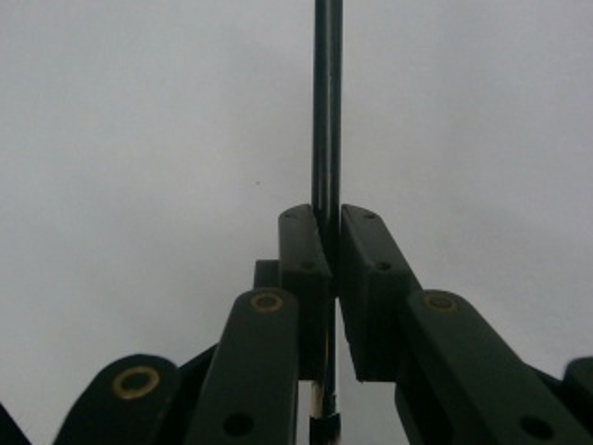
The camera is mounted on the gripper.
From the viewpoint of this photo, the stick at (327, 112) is 0.09 m away.
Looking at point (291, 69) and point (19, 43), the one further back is point (19, 43).
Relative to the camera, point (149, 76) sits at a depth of 0.20 m.
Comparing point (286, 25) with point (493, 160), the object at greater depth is point (286, 25).
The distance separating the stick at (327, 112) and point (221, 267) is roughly 0.10 m.
